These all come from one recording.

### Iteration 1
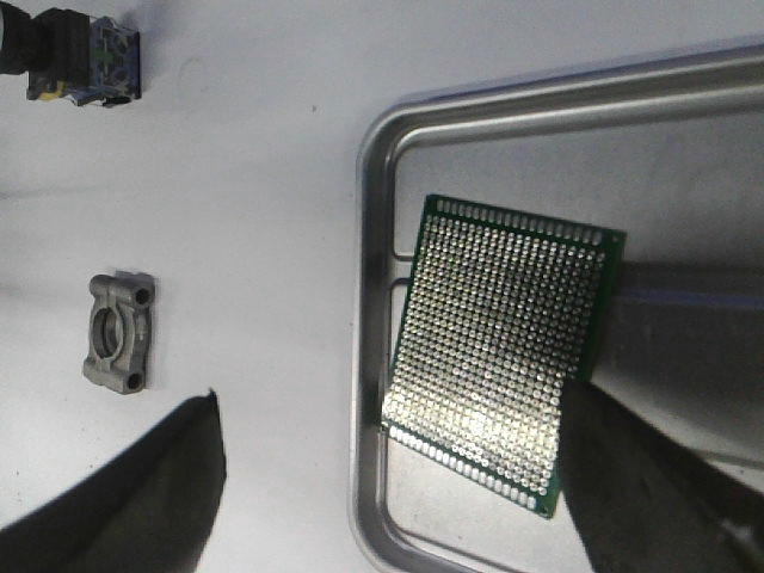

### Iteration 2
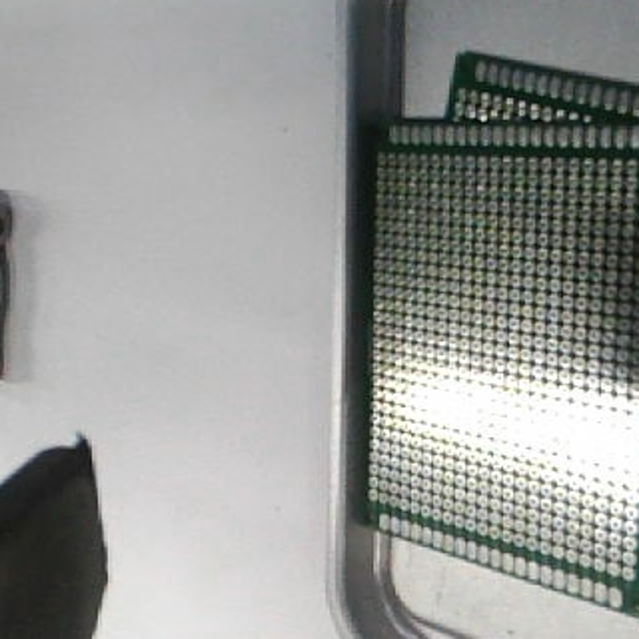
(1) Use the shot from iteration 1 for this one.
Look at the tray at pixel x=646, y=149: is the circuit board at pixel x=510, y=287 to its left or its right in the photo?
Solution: left
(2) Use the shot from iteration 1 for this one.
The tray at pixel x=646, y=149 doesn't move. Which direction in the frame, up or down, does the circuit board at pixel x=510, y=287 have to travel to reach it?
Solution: up
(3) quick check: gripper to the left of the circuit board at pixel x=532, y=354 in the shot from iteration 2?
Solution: Yes
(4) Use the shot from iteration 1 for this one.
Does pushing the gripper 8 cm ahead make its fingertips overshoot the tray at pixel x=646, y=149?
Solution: Yes
